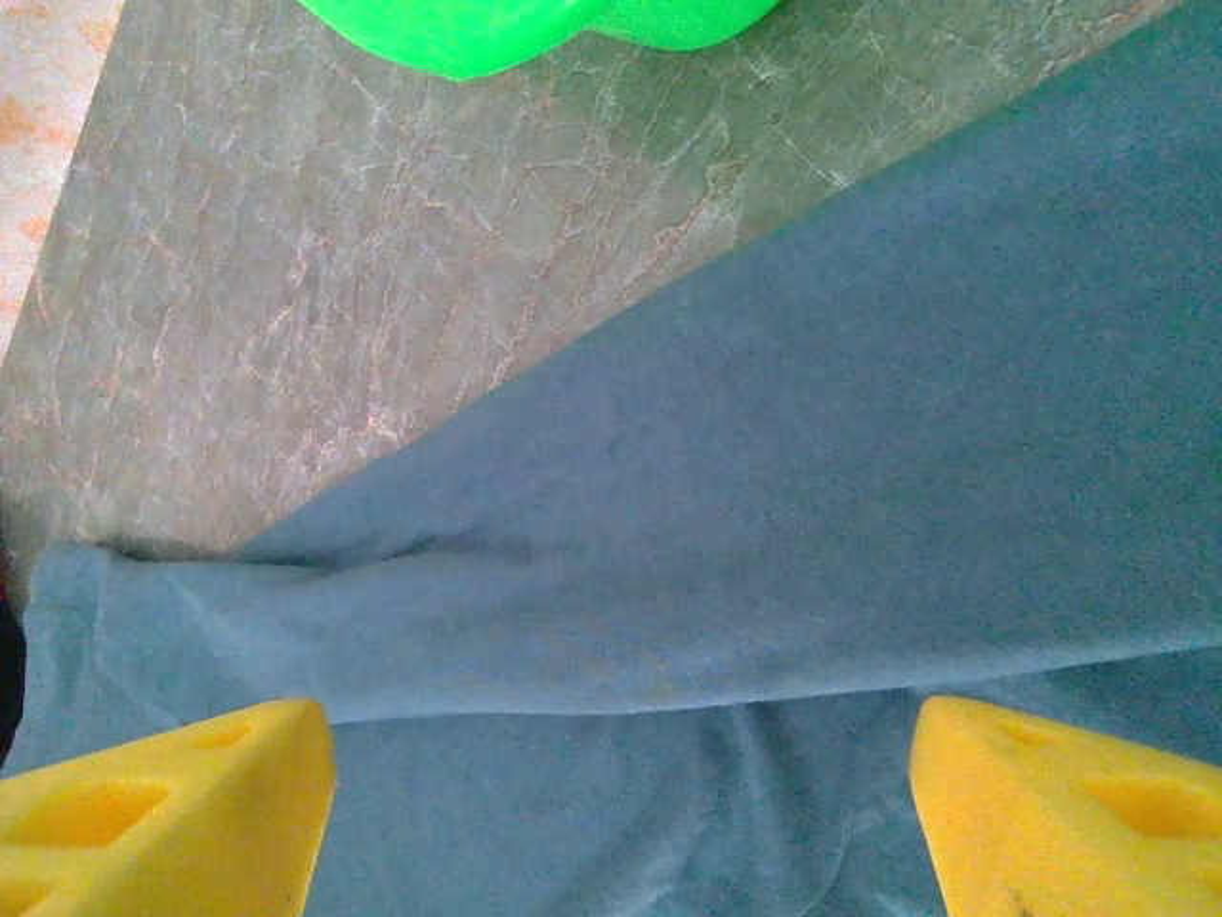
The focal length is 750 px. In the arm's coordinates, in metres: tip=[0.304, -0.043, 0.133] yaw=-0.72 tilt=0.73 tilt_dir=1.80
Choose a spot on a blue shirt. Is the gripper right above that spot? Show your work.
Blue shirt: pixel (764, 497)
Where the gripper would land: (893, 572)
Error right in the picture: about -0.035 m
Error up in the picture: about 0.016 m
Picture right, in the arm's axes = (cos(yaw), sin(yaw)) = (cos(-0.72), sin(-0.72)) = (0.752, -0.659)
Picture up, in the arm's axes = (-sin(yaw), cos(yaw)) = (0.659, 0.752)
Move = error right * picture right + error up * picture up = -0.035 * (0.752, -0.659) + 0.016 * (0.659, 0.752) = (-0.016, 0.035) m
Goal = tip + move = (0.304, -0.043) + (-0.016, 0.035) = (0.288, -0.008) m
Distance to move = sqrt((-0.016)^2 + 0.035^2) = 0.038 m
Lined up (within 0.02 m)? 0.038 >= 0.02, so no
